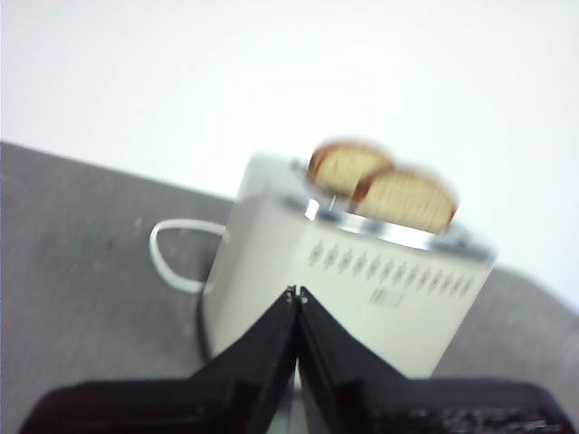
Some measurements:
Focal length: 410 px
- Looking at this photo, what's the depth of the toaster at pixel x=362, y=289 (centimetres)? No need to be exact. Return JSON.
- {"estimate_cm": 35}
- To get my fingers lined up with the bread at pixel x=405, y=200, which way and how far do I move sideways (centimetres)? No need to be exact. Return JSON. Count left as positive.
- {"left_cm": -10}
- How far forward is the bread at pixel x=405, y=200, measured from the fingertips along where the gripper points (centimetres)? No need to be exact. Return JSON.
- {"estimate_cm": 24}
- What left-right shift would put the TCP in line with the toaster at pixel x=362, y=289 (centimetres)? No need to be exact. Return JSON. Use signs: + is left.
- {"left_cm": -6}
